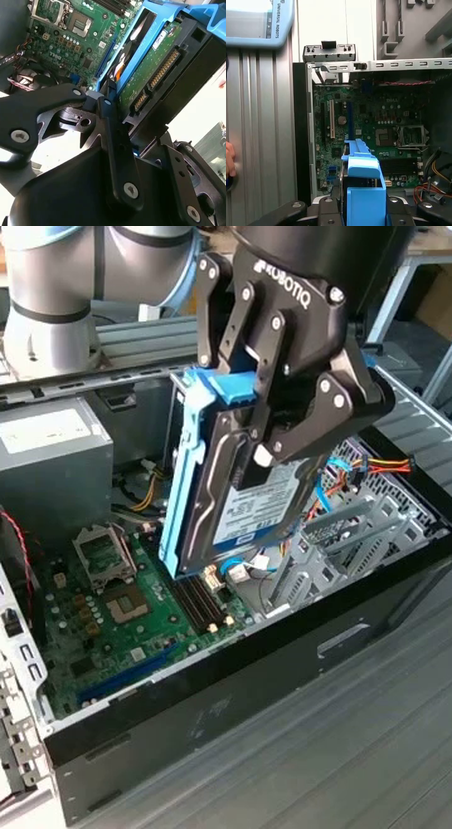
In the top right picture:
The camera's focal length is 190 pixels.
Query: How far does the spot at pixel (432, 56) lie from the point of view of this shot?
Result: 17.3 inches
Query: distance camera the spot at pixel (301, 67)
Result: 10.9 inches
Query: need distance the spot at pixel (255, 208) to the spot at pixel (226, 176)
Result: 4.2 inches
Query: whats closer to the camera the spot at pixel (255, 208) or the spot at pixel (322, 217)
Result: the spot at pixel (322, 217)
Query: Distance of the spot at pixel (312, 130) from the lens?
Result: 11.0 inches
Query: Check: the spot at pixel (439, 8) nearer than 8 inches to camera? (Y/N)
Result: N
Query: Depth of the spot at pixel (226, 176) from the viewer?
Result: 16.1 inches
